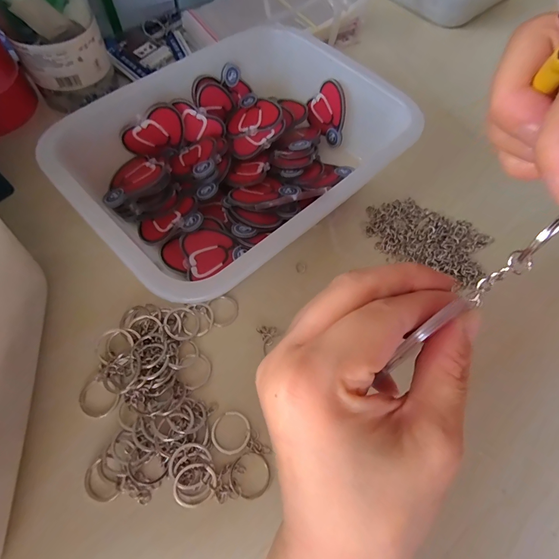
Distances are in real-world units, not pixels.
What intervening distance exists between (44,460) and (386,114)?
35.0 centimetres

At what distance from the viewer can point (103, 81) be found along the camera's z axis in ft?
1.095

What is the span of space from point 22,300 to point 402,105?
0.305m

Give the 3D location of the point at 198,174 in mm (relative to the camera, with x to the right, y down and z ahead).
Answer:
(-65, -85, 275)

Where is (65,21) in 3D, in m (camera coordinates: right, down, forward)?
(-0.178, -0.214, 0.284)

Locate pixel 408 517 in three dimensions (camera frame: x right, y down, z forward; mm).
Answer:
(39, 72, 103)

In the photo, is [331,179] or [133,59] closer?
[331,179]

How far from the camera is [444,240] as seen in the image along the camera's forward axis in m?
0.289

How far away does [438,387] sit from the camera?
11.9 cm

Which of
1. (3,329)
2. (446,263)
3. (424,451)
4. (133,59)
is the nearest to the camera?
(424,451)

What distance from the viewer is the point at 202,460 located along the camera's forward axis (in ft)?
0.671

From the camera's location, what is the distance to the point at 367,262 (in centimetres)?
27.5

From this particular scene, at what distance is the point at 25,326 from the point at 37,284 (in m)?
0.034

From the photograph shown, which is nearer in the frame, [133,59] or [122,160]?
[122,160]

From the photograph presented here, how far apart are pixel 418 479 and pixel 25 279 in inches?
9.29

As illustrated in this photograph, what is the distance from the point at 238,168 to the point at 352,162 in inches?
4.37

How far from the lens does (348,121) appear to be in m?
0.315

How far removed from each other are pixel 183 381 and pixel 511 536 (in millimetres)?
225

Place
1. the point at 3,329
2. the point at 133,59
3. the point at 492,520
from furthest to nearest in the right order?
the point at 133,59 → the point at 492,520 → the point at 3,329

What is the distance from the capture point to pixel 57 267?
0.828 feet

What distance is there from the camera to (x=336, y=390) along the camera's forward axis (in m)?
0.100

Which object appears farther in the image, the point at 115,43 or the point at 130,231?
the point at 115,43

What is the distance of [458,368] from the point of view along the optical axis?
0.401 feet
